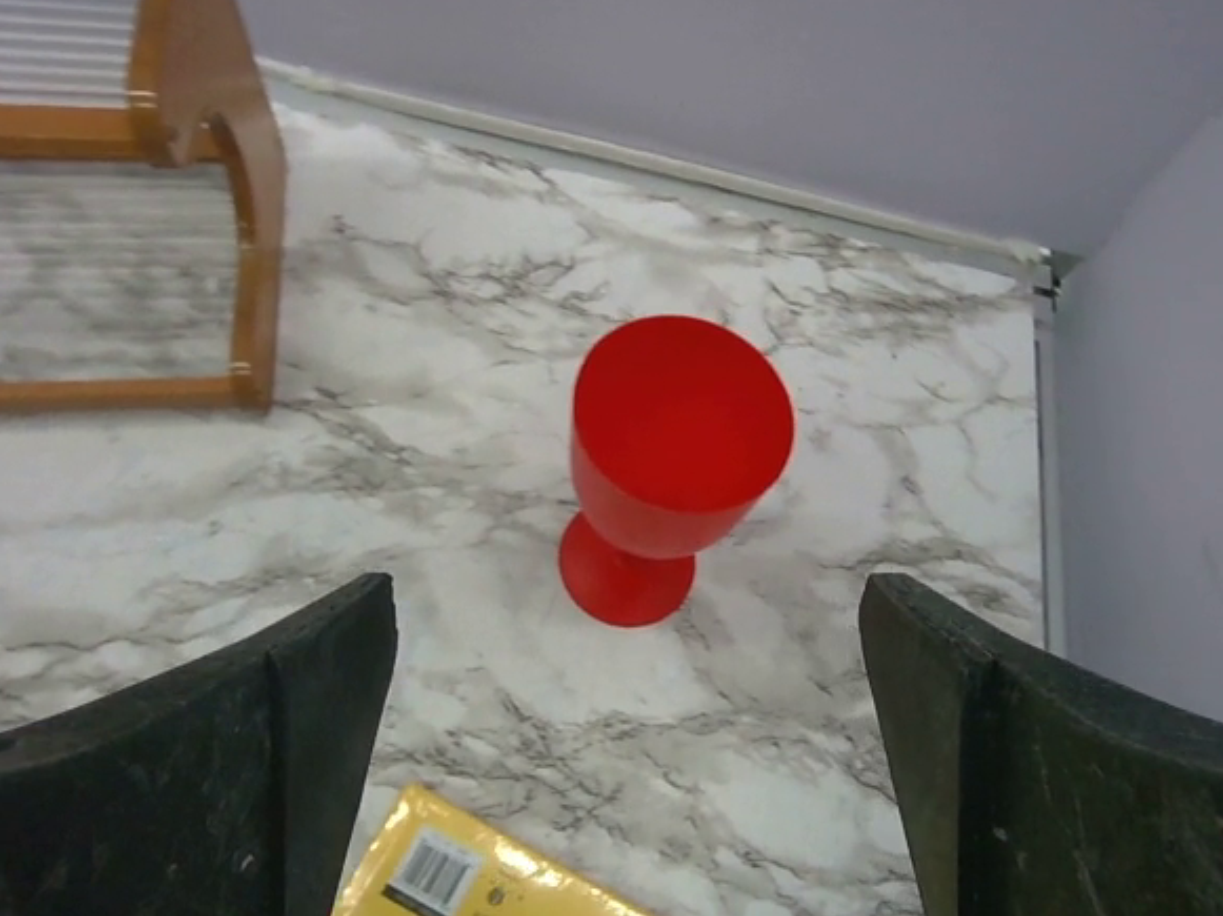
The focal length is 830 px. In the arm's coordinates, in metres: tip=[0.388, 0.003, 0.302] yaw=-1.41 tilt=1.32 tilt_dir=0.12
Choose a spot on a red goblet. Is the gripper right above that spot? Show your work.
Red goblet: pixel (685, 413)
Where the gripper would land: (556, 768)
Gap right in the picture ≈ 0.035 m
Gap up in the picture ≈ 0.109 m
Picture right, in the arm's axes = (cos(yaw), sin(yaw)) = (cos(-1.41), sin(-1.41)) = (0.160, -0.987)
Picture up, in the arm's axes = (-sin(yaw), cos(yaw)) = (0.987, 0.160)
Move = gap right × picture right + gap up × picture up = 0.035 × (0.160, -0.987) + 0.109 × (0.987, 0.160) = (0.113, -0.017) m
Goal = tip + move = (0.388, 0.003) + (0.113, -0.017) = (0.501, -0.014) m
Length of the move = √(0.113² + (-0.017)²) = 0.114 m
Lined up (within 0.02 m)? 0.114 ≥ 0.02, so no
